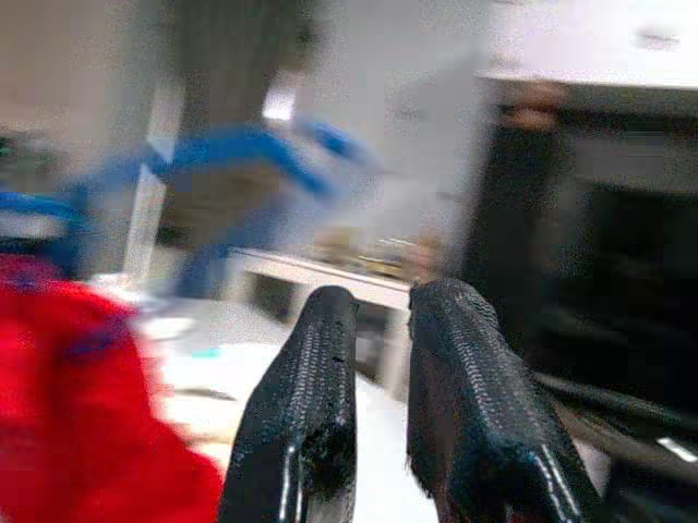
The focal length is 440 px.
### Based on this photo, what's the distance between the spot at pixel (289, 372) and the spot at pixel (437, 388)?
A. 2.3cm
B. 4.2cm
A

### how far the spot at pixel (314, 347) from the spot at pixel (243, 440)
A. 1.7cm
B. 3.5cm
A

### What's the depth of the spot at pixel (314, 347) in this frame?
A. 7.1cm
B. 15.5cm
A

